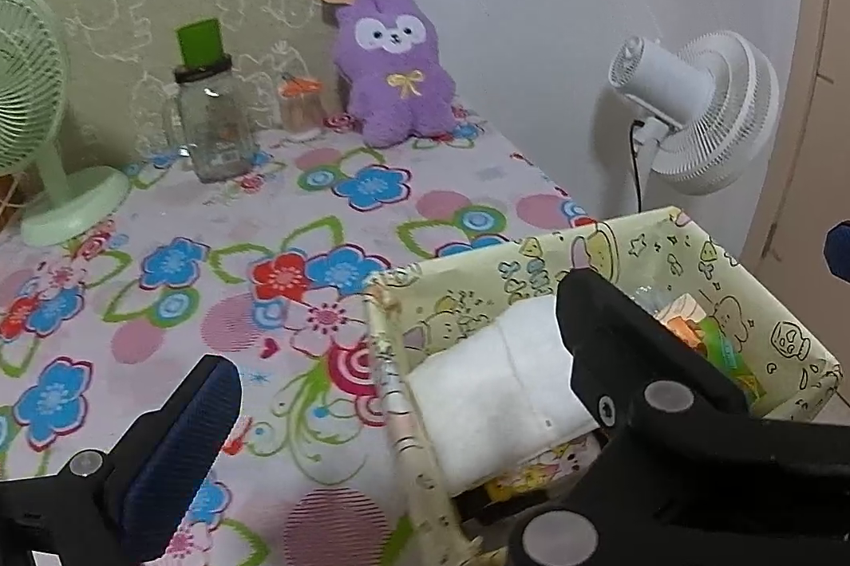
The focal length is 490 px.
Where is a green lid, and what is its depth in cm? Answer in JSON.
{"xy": [198, 38], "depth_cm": 46.9}
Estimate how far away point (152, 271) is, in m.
0.408
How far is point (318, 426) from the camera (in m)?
0.277
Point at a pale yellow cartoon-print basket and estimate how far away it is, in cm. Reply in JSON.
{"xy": [420, 308], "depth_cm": 25.5}
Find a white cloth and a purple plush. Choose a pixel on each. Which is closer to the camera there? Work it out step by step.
White cloth: at (496, 398), depth ≈ 20.6 cm
Purple plush: at (385, 49), depth ≈ 57.6 cm
Compare the depths: 20.6 < 57.6
Answer: white cloth
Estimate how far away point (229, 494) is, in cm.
23.4
